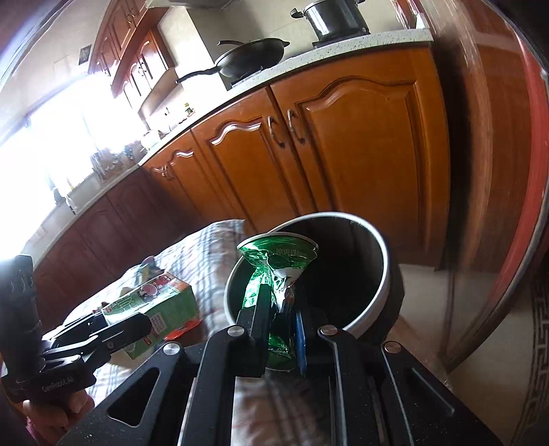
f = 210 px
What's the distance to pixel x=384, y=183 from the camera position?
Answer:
53.3 centimeters
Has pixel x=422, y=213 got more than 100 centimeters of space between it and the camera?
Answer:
Nope
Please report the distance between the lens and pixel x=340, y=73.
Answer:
38.1 centimeters
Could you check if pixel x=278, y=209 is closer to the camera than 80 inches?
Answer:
Yep
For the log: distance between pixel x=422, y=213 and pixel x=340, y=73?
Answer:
44.6 centimeters
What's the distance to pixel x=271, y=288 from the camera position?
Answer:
10.6 centimeters
